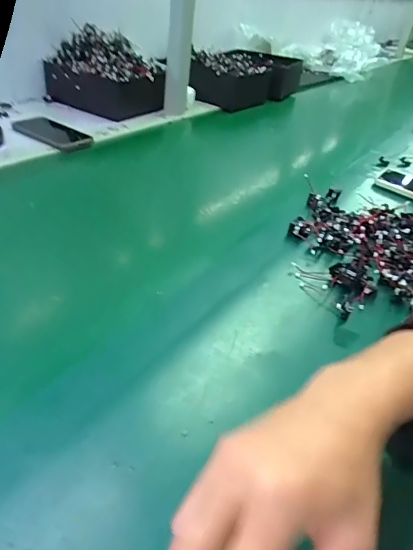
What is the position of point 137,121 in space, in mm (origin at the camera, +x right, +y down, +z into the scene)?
(-170, -380, 1033)

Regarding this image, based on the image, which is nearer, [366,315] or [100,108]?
[366,315]

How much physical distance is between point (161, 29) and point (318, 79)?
1.148 m

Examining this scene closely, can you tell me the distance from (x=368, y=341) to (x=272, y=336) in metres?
0.107

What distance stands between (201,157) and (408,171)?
54.3cm

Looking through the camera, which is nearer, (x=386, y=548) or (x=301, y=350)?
(x=386, y=548)

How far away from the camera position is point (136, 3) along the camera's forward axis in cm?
95.5

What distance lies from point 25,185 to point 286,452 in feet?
2.253

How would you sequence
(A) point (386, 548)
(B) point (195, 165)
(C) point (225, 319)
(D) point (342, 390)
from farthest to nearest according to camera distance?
(B) point (195, 165) → (C) point (225, 319) → (A) point (386, 548) → (D) point (342, 390)

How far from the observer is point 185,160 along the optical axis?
3.814 feet

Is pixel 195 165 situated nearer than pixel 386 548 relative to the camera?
No

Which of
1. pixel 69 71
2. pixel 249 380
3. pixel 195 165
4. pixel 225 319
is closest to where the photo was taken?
pixel 249 380

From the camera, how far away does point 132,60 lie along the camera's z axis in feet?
3.126

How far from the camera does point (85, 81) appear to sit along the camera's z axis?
954 millimetres

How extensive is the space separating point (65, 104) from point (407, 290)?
884 millimetres

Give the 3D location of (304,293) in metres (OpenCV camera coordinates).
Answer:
(0.118, 0.023, 0.504)

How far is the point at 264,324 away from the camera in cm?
44.5

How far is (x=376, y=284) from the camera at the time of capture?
0.523m

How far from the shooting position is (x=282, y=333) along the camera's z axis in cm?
44.0

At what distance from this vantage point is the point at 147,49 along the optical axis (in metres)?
1.022

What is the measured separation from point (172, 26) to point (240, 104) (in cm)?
40.8

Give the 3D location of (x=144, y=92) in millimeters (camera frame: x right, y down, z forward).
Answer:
(-143, -422, 963)

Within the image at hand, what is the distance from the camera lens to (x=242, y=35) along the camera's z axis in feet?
5.554
